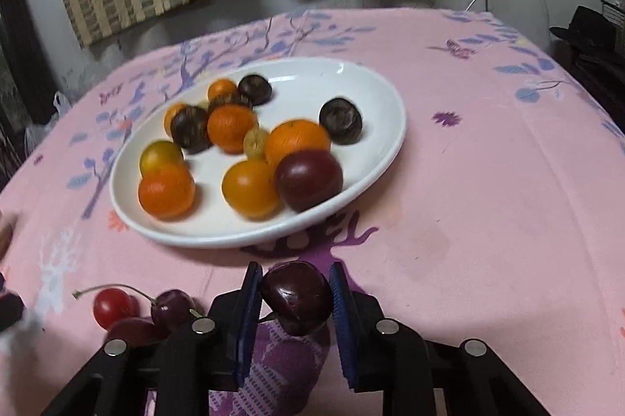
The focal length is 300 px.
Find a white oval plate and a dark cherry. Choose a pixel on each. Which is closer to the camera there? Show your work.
White oval plate: at (303, 85), depth ≈ 30.3 cm
Dark cherry: at (293, 288), depth ≈ 10.6 cm
Compare the depths: 10.6 < 30.3
Closer to the camera: dark cherry
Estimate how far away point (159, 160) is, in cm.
21.5
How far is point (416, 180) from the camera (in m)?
0.193
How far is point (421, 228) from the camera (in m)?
0.167
